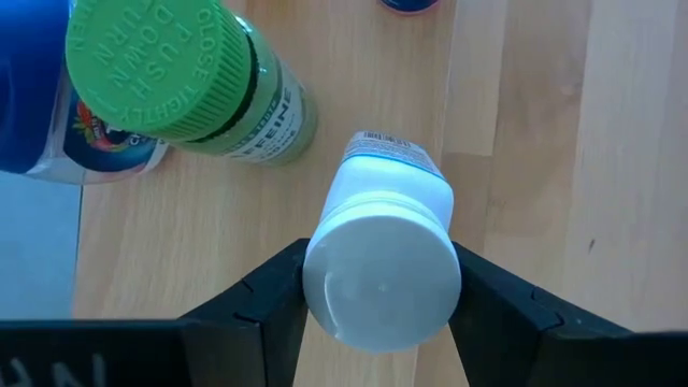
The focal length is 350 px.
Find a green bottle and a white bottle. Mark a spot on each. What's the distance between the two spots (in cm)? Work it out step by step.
Green bottle: at (183, 79), depth ≈ 9.4 cm
White bottle: at (381, 267), depth ≈ 8.7 cm
Offset across the image ≈ 7.3 cm
Depth offset = 9.4 − 8.7 = 0.7 cm
Total distance = √(offset across the image² + depth offset²) = √(7.3² + 0.7²) = 7.3 cm
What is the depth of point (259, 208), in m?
0.19
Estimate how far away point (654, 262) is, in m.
0.20
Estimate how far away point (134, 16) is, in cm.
9.5
